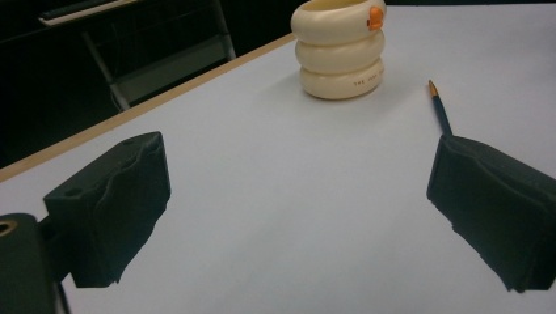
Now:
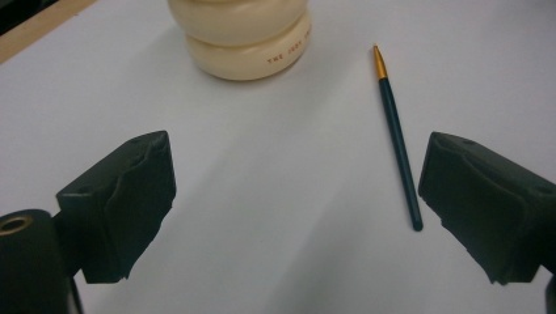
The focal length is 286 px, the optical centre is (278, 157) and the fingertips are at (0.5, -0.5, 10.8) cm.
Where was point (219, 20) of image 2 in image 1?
[326, 56]
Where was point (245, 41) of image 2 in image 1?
[339, 70]
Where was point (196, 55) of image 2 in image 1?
[304, 83]
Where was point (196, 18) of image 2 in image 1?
[310, 57]
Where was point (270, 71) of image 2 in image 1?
[354, 93]
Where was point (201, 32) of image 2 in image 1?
[311, 64]
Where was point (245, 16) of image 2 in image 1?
[342, 54]
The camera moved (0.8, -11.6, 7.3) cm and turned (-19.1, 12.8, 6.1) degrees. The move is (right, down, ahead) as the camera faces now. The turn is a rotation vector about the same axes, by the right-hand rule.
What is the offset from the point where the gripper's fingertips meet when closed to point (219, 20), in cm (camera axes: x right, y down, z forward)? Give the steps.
Match in image 1: (326, 56)
Lens distortion: small
With the camera's turn undone = (326, 56) rotated by (19.1, -12.8, -6.1) degrees = (245, -71)
Parallax in y = -71 - 20 = -91 px
Pixels from centre = -71 - 157 = -228 px
Depth = (focal length * move down - pixels from centre * move ahead) / parallax = (286 * (-11.6) - (-228) * 7.3) / (-91) = (-3317.6 - (-1664.4)) / (-91) = -1653.2 / (-91) = 18.2 cm
Right of the camera = (x - centre x) * depth / focal length = (219 - 278) * 18.2 / 286 = -3.8 cm
Down from the camera = (y - centre y) * depth / focal length = (20 - 157) * 18.2 / 286 = -8.7 cm
From the fingertips = (right, down, depth) - fingertips = (-3.8, -8.7, 18.2) - (0.5, -0.5, 10.8) = (-4.3, -8.2, 7.4) cm
Is that point where the fingertips would close? no
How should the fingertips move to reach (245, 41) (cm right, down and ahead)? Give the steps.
Match in image 1: (339, 70)
Lens distortion: small
With the camera's turn undone = (339, 70) rotated by (19.1, -12.8, -6.1) degrees = (262, -52)
Parallax in y = -52 - 41 = -93 px
Pixels from centre = -52 - 157 = -209 px
Depth = (focal length * move down - pixels from centre * move ahead) / parallax = (286 * (-11.6) - (-209) * 7.3) / (-93) = (-3317.6 - (-1525.7)) / (-93) = -1791.9 / (-93) = 19.3 cm
Right of the camera = (x - centre x) * depth / focal length = (245 - 278) * 19.3 / 286 = -2.2 cm
Down from the camera = (y - centre y) * depth / focal length = (41 - 157) * 19.3 / 286 = -7.8 cm
From the fingertips = (right, down, depth) - fingertips = (-2.2, -7.8, 19.3) - (0.5, -0.5, 10.8) = (-2.7, -7.3, 8.5) cm
Is that point where the fingertips would close? no
